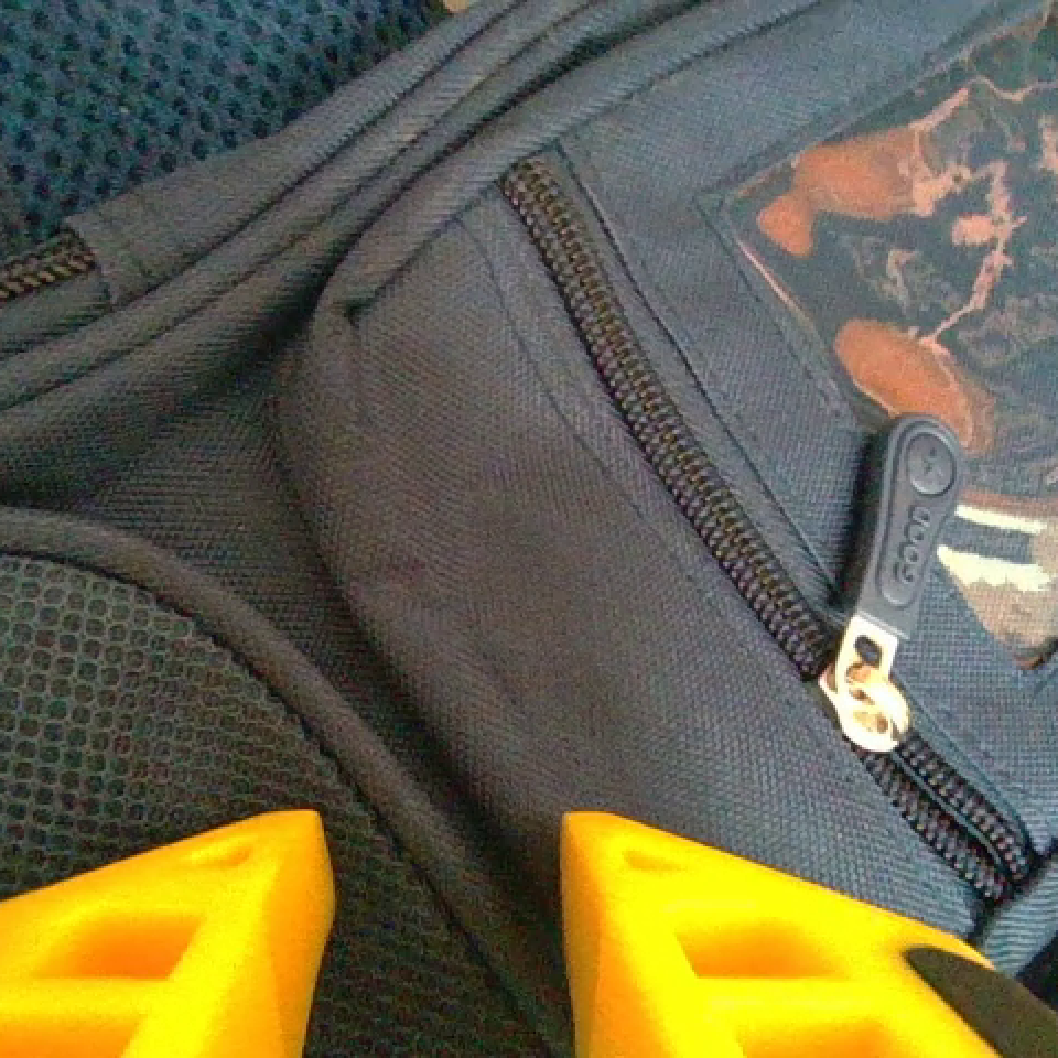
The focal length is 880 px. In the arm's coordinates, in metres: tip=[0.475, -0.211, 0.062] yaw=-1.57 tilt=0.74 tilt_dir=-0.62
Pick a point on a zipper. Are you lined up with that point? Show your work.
Zipper: at (955, 821)
Going straight down, the gripper lands at: (438, 851)
Gap right in the picture ≈ 0.059 m
Gap up in the picture ≈ 0.001 m
Picture right, in the arm's axes = (cos(yaw), sin(yaw)) = (cos(-1.57), sin(-1.57)) = (0.001, -1.000)
Picture up, in the arm's axes = (-sin(yaw), cos(yaw)) = (1.000, 0.001)
Move = gap right * picture right + gap up * picture up = 0.059 * (0.001, -1.000) + 0.001 * (1.000, 0.001) = (0.001, -0.059) m
Goal = tip + move = (0.475, -0.211) + (0.001, -0.059) = (0.476, -0.270) m
Length of the move = sqrt(0.001^2 + (-0.059)^2) = 0.059 m
Lined up (within 0.02 m)? 0.059 >= 0.02, so no
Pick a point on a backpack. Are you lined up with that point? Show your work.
Backpack: at (413, 472)
Going straight down, the gripper lands at: (438, 851)
Gap right in the picture ≈ -0.002 m
Gap up in the picture ≈ 0.042 m
Picture right, in the arm's axes = (cos(yaw), sin(yaw)) = (cos(-1.57), sin(-1.57)) = (0.001, -1.000)
Picture up, in the arm's axes = (-sin(yaw), cos(yaw)) = (1.000, 0.001)
Move = gap right * picture right + gap up * picture up = -0.002 * (0.001, -1.000) + 0.042 * (1.000, 0.001) = (0.042, 0.002) m
Goal = tip + move = (0.475, -0.211) + (0.042, 0.002) = (0.517, -0.209) m
Length of the move = sqrt(0.042^2 + 0.002^2) = 0.042 m
Lined up (within 0.02 m)? 0.042 >= 0.02, so no
